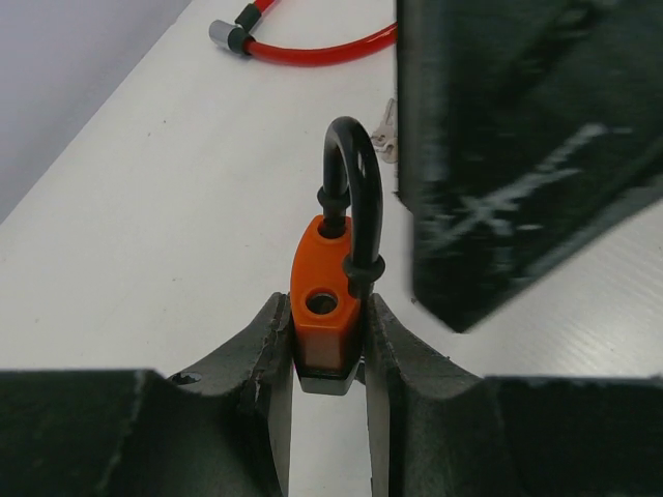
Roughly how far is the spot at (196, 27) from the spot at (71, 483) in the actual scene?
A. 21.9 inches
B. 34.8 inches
A.
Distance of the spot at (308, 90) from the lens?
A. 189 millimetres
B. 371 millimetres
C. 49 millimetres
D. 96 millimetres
B.
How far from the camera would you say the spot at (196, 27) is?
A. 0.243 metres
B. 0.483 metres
B.
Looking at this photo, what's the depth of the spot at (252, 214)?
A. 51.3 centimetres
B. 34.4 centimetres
B.
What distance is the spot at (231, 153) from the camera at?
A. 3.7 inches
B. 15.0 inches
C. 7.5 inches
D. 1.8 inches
B.
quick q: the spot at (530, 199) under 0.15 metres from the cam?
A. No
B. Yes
B.
